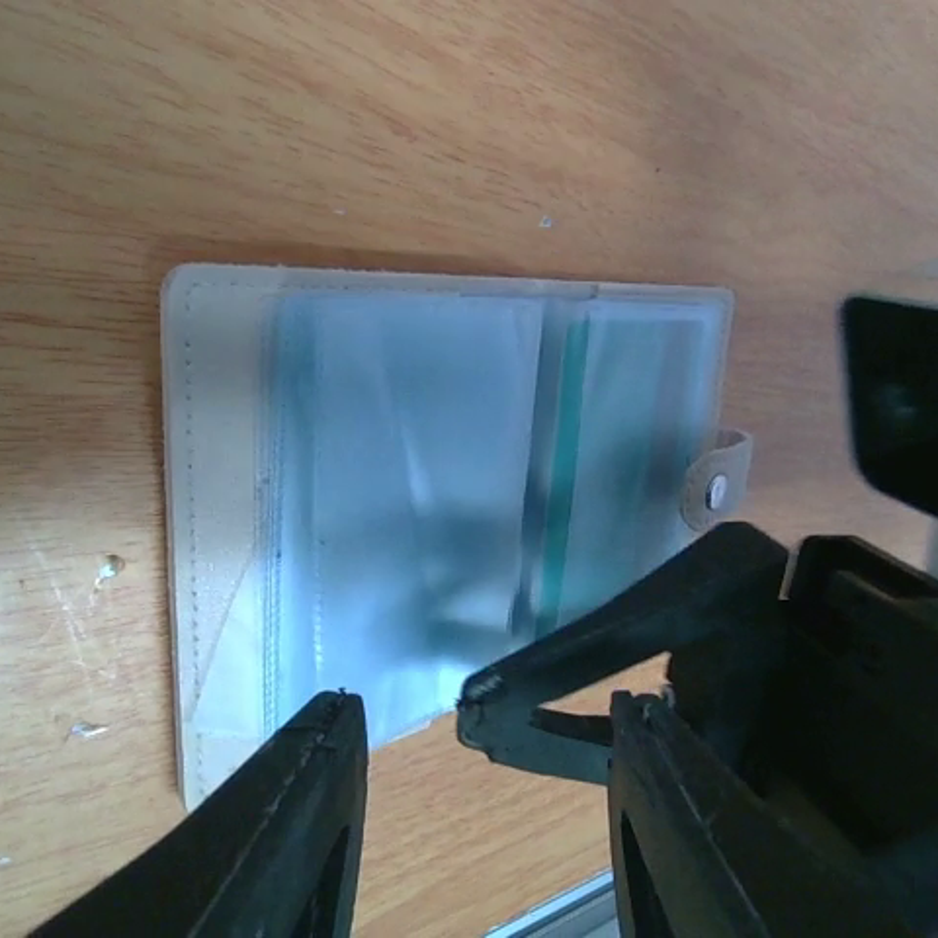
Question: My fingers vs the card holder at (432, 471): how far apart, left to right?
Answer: 12 mm to the left or so.

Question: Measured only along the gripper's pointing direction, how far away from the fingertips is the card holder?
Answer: About 74 mm.

